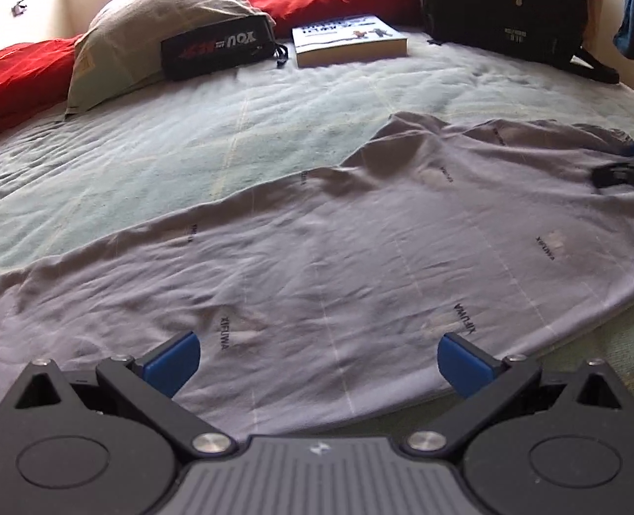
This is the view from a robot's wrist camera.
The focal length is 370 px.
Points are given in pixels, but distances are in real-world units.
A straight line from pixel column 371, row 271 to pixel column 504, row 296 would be 7.6 centimetres long.
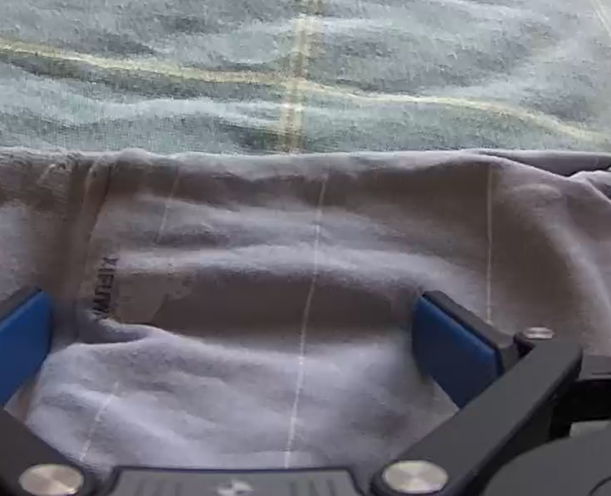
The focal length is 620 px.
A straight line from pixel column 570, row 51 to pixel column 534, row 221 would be 12.8 centimetres long.
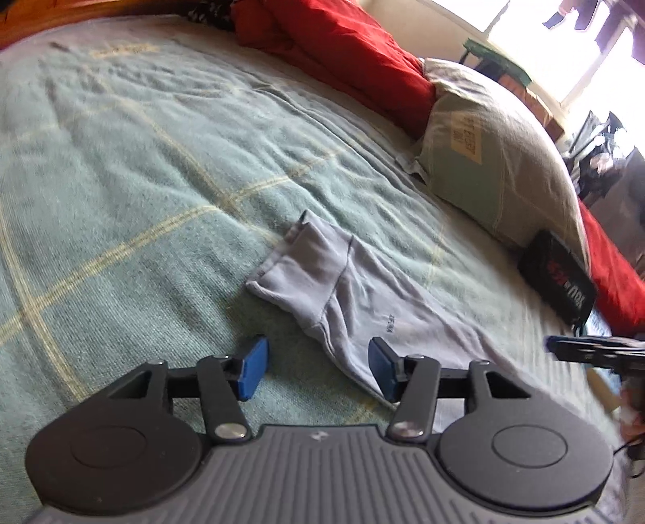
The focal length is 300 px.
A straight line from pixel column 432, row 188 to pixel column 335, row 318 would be 31.6 centimetres long.
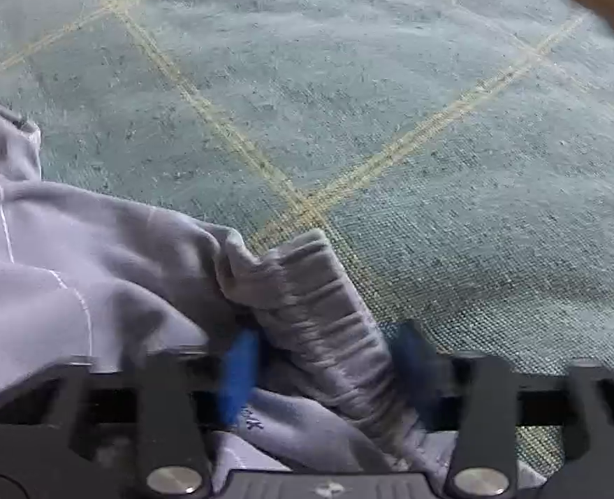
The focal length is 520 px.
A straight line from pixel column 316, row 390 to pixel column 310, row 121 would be 11.5 centimetres long.
